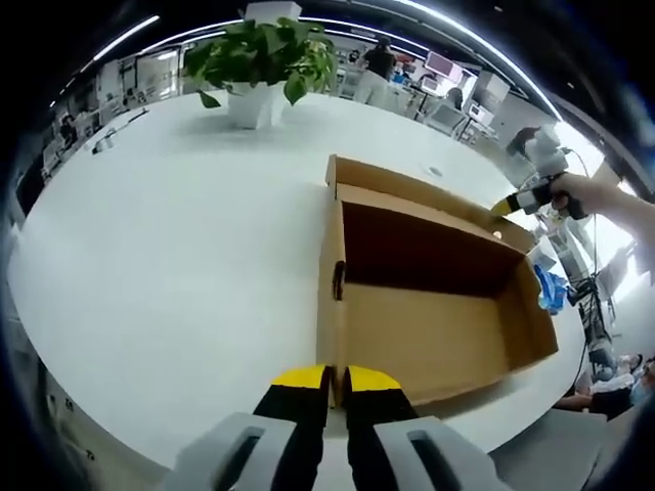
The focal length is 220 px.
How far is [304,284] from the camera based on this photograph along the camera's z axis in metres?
0.227

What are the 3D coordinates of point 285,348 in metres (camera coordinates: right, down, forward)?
(-0.049, 0.076, 0.185)

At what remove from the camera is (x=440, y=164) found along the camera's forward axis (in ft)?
1.772

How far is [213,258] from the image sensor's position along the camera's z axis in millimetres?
215

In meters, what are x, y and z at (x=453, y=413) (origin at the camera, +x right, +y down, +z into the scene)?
(0.131, 0.167, 0.175)

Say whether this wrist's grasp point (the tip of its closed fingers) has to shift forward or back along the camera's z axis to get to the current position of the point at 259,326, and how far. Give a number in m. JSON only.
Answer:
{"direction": "forward", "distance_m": 0.066}

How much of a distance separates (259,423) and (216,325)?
15.3 centimetres

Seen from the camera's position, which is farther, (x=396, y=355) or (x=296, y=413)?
(x=396, y=355)

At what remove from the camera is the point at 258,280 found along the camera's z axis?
0.708 feet

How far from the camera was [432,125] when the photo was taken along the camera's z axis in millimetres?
1963

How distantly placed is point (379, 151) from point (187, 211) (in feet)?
1.409

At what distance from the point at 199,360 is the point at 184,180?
11.35 inches

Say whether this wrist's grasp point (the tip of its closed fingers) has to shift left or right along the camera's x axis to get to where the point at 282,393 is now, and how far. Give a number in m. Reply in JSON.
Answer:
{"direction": "left", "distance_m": 0.020}

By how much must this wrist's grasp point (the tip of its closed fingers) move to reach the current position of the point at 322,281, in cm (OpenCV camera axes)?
(-1.0, -3.7, 6.3)

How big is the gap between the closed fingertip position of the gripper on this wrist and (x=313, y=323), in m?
0.084

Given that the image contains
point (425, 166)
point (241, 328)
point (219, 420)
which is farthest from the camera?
point (425, 166)

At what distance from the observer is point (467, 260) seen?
21.9cm

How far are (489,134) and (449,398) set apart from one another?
4053mm

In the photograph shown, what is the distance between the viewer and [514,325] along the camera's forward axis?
0.762 feet

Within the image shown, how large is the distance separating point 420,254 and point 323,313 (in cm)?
11.9

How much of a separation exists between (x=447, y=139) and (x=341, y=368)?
1085 millimetres

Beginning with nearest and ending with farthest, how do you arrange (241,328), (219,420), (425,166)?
(219,420)
(241,328)
(425,166)

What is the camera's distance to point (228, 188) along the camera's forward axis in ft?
0.920

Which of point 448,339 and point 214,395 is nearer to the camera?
point 214,395

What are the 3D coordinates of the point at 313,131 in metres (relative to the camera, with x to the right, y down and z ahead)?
(-0.060, -0.331, 0.453)

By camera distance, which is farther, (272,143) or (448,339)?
(272,143)

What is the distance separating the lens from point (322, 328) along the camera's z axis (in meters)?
0.151
